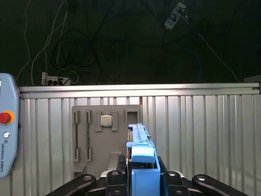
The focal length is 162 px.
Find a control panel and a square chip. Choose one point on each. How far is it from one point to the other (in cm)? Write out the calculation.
Control panel: pixel (6, 130), depth ≈ 44.7 cm
Square chip: pixel (106, 120), depth ≈ 47.3 cm
Offset across the image ≈ 28.0 cm
Depth offset = 47.3 − 44.7 = 2.6 cm
Straight-line distance = √(offset across the image² + depth offset²) = √(28.0² + 2.6²) = 28.1 cm
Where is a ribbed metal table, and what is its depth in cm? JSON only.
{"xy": [204, 130], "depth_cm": 50.4}
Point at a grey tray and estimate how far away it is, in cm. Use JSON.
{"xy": [83, 135], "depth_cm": 48.1}
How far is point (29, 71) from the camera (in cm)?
131.4
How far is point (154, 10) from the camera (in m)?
1.333
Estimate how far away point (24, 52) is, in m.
1.323
